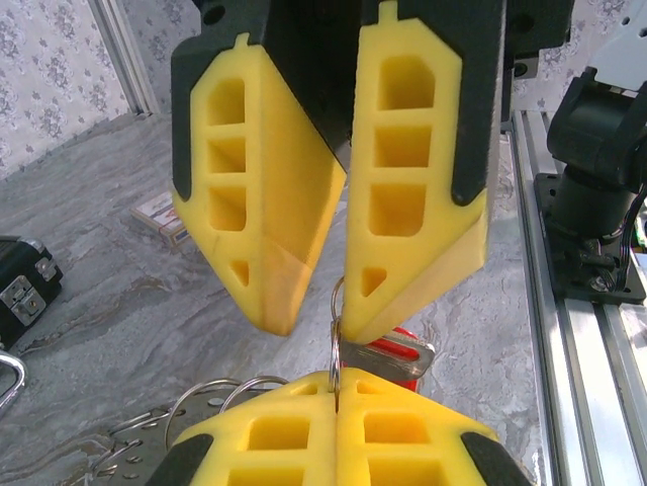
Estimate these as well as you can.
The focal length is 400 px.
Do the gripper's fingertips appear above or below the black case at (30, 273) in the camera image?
Below
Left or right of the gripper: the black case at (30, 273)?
Left
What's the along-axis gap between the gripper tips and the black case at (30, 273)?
Roughly 23.2 cm
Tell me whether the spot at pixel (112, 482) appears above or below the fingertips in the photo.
Below
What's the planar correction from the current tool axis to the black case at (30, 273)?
Left 26.9 cm; down 10.3 cm
